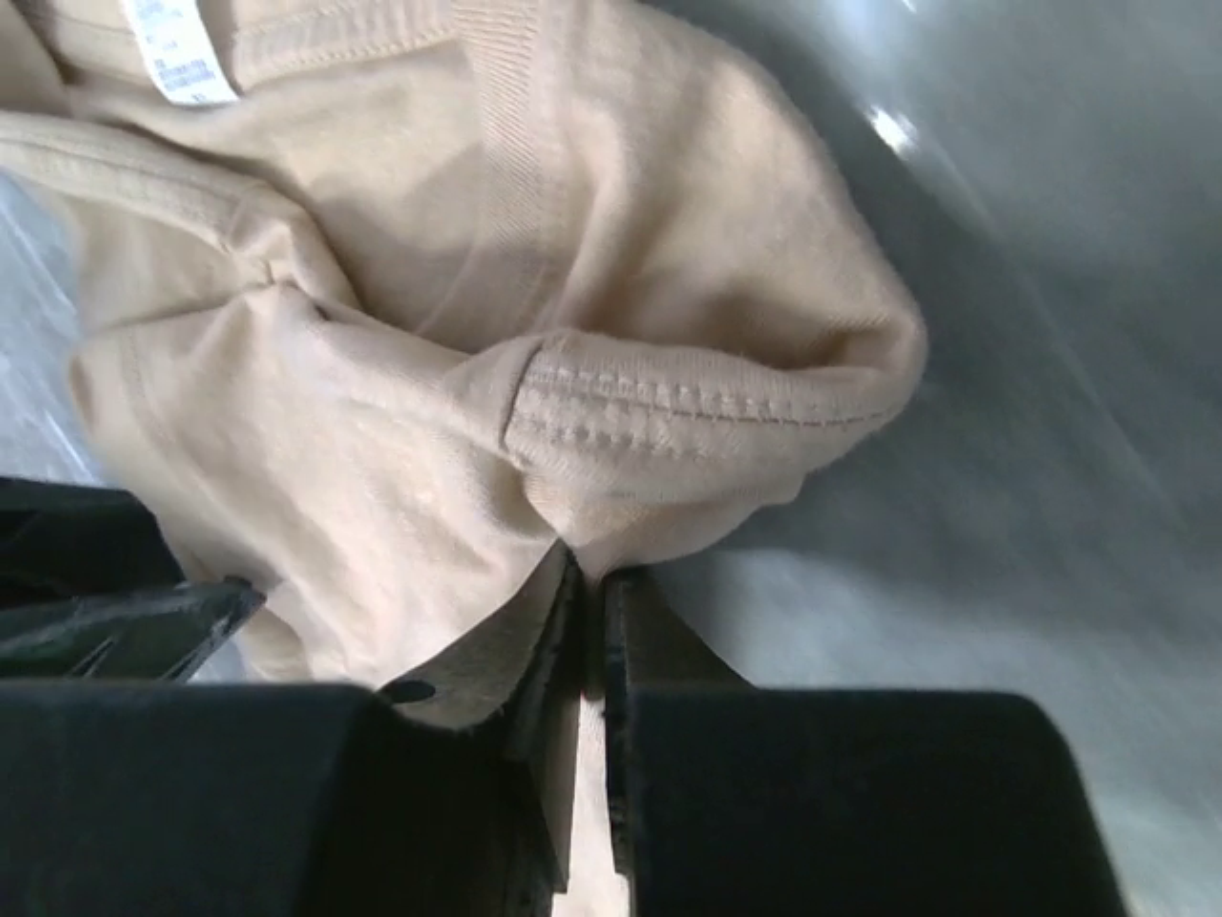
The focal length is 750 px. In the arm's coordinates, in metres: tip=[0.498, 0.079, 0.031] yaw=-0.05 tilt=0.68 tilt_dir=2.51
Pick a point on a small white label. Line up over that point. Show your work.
Small white label: pixel (172, 37)
Where the gripper would land: (637, 515)
Error right in the image ≈ -0.098 m
Error up in the image ≈ 0.089 m
Image right, in the arm's axes = (cos(yaw), sin(yaw)) = (cos(-0.05), sin(-0.05)) = (0.999, -0.050)
Image up, in the arm's axes = (-sin(yaw), cos(yaw)) = (0.050, 0.999)
Move = error right × image right + error up × image up = -0.098 × (0.999, -0.050) + 0.089 × (0.050, 0.999) = (-0.093, 0.094) m
Target = tip + move = (0.498, 0.079) + (-0.093, 0.094) = (0.405, 0.173) m
Length of the move = √((-0.093)² + 0.094²) = 0.132 m
Already lined up (within 0.02 m)? 0.132 ≥ 0.02, so no
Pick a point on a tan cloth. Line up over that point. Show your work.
Tan cloth: pixel (506, 277)
Where the gripper would land: (637, 515)
Error right in the image ≈ -0.023 m
Error up in the image ≈ 0.050 m
Image right, in the arm's axes = (cos(yaw), sin(yaw)) = (cos(-0.05), sin(-0.05)) = (0.999, -0.050)
Image up, in the arm's axes = (-sin(yaw), cos(yaw)) = (0.050, 0.999)
Move = error right × image right + error up × image up = -0.023 × (0.999, -0.050) + 0.050 × (0.050, 0.999) = (-0.020, 0.051) m
Target = tip + move = (0.498, 0.079) + (-0.020, 0.051) = (0.478, 0.130) m
Length of the move = √((-0.020)² + 0.051²) = 0.055 m
Already lined up (within 0.02 m)? 0.055 ≥ 0.02, so no
